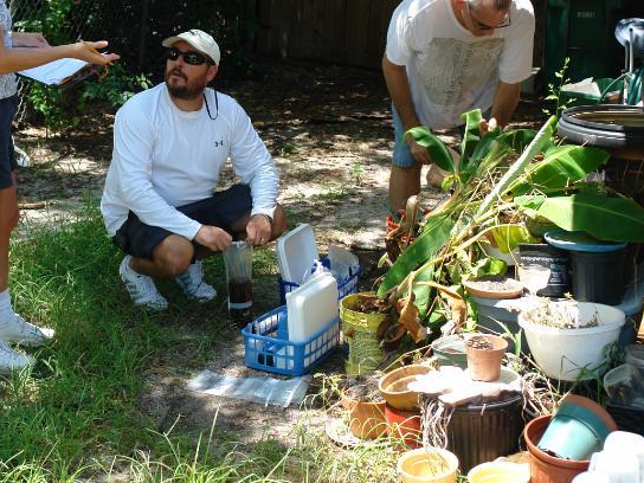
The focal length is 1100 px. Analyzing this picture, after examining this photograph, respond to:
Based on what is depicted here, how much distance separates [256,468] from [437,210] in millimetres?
1572

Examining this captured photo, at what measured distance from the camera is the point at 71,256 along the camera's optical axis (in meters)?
5.39

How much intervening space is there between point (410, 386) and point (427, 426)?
0.15 metres

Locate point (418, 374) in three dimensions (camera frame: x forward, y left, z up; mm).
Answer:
(3964, -338, -470)

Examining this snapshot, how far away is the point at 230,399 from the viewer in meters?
4.29

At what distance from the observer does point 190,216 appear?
494 cm

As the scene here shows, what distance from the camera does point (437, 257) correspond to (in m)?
4.47

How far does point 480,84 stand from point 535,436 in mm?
2354

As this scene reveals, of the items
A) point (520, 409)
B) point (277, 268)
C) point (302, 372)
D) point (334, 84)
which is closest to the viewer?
point (520, 409)

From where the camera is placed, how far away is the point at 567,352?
12.6 feet

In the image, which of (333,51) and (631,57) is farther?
(333,51)

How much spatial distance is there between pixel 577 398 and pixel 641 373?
0.34 m

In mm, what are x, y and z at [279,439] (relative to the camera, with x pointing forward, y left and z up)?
(3976, 153, -709)

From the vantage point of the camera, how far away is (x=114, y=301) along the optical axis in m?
5.04

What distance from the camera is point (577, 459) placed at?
11.0 feet

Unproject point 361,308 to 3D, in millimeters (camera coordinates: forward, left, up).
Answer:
(4524, -159, -271)

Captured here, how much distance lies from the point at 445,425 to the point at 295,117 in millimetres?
5801

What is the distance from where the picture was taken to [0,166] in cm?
424

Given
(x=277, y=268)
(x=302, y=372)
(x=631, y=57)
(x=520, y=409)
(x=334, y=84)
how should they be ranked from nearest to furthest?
(x=520, y=409) → (x=302, y=372) → (x=277, y=268) → (x=631, y=57) → (x=334, y=84)

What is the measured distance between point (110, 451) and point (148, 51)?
6344mm

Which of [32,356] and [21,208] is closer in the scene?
[32,356]

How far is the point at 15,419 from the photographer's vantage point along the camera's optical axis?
3.92m
